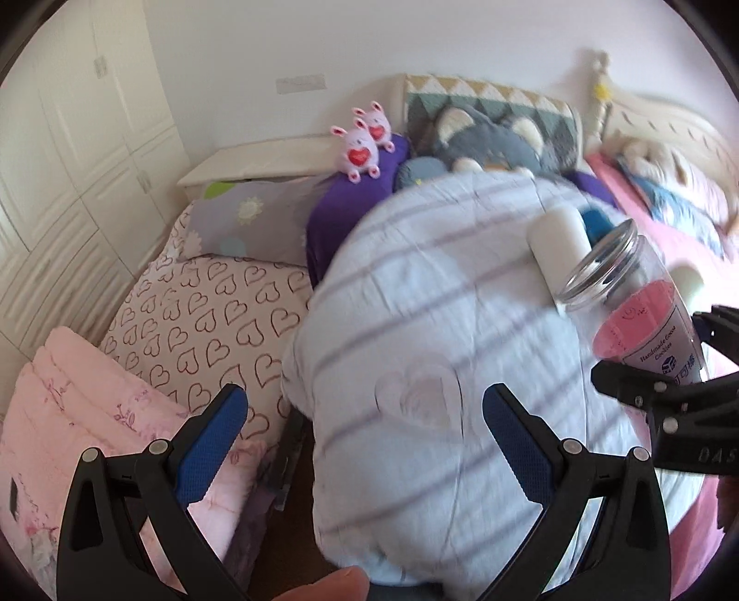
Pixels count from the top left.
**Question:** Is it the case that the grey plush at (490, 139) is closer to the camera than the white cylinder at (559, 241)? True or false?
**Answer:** False.

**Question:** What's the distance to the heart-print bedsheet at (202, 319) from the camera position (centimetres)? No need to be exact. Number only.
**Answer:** 82

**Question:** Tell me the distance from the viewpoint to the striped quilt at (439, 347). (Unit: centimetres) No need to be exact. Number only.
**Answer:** 22

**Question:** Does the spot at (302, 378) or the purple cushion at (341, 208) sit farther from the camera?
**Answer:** purple cushion at (341, 208)

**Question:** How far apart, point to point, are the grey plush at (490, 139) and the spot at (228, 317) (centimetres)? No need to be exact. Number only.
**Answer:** 100

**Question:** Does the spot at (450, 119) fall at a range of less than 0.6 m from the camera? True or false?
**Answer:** False.

